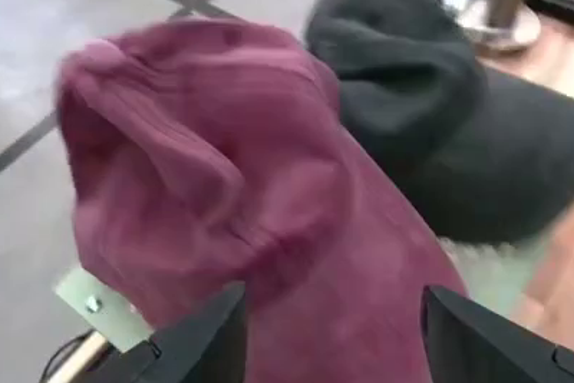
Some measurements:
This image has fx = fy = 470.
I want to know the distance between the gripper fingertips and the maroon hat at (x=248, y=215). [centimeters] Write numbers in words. ten centimetres
